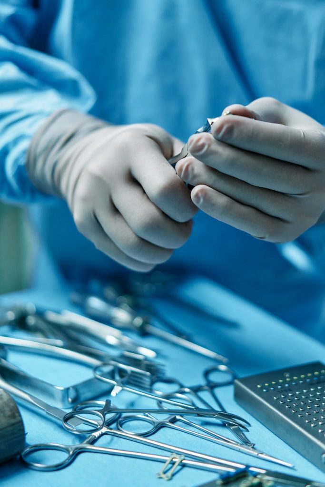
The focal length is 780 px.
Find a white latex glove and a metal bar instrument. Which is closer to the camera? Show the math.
White latex glove: pixel (114, 185), depth: about 62.6 cm
Metal bar instrument: pixel (135, 323), depth: about 73.4 cm
Depths: 62.6 < 73.4
Closer to the camera: white latex glove
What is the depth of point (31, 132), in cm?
74.1
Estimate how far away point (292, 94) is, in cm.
75.2
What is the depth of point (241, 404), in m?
0.601
